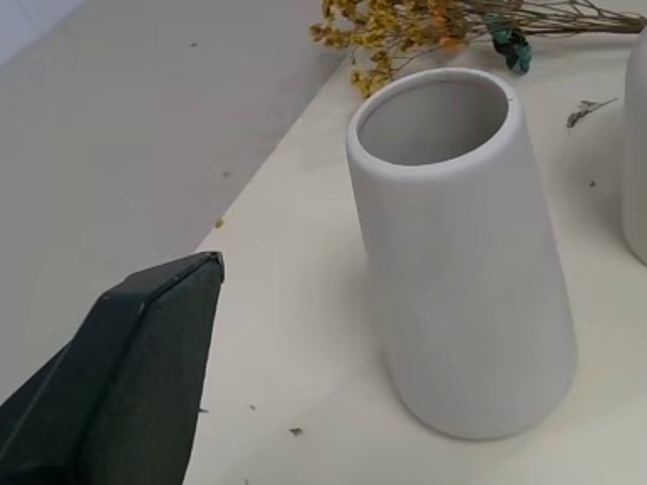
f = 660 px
Input: I'd like to know the width of the cone vase. Use inches. Tell me briefly.
Output: roughly 2.5 in
Input: Next: overall length of the cone vase. Use inches. Tell me briefly.
Output: Best guess, 5.7 in.
Input: What's the camera's distance to the cone vase? Use inches. Tell me briefly.
Output: Approximately 8.0 in.
